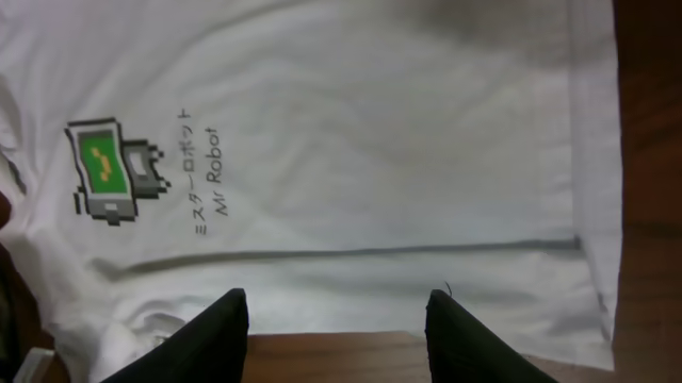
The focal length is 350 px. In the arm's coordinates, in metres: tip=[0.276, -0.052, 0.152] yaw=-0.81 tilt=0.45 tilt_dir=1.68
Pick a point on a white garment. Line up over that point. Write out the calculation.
White garment: at (379, 107)
Where the gripper would land: (421, 205)
Error right in the image ~ -0.031 m
Error up in the image ~ 0.069 m
Image right, in the arm's axes = (cos(yaw), sin(yaw)) = (cos(-0.81), sin(-0.81)) = (0.689, -0.724)
Image up, in the arm's axes = (-sin(yaw), cos(yaw)) = (0.724, 0.689)
Move = error right * image right + error up * image up = -0.031 * (0.689, -0.724) + 0.069 * (0.724, 0.689) = (0.029, 0.070) m
Target = tip + move = (0.276, -0.052) + (0.029, 0.070) = (0.305, 0.018) m
Length of the move = sqrt(0.029**2 + 0.070**2) = 0.076 m
Lined up to begin with (within 0.02 m)? 0.076 >= 0.02, so no
